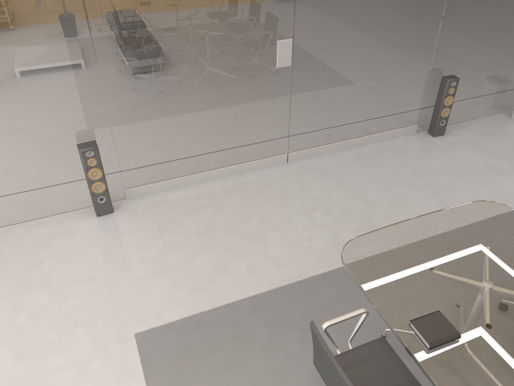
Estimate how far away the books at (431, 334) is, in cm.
218.0
